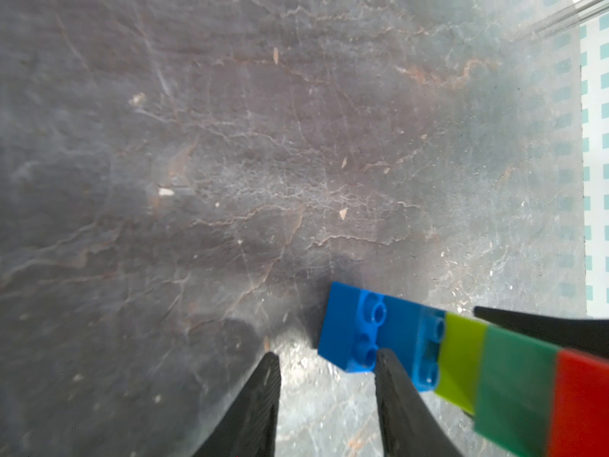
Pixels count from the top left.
What planar nudge makes the fingers point straight at the blue brick at (x=354, y=318)?
=> right by 1.3 cm / up by 0.6 cm
how far is the hand from the green brick at (x=519, y=359) at the finger tips
=> ~6.2 cm
Distance from the jaw tips to the blue brick at (x=354, y=318) along the approach axis?
=> ~1.7 cm
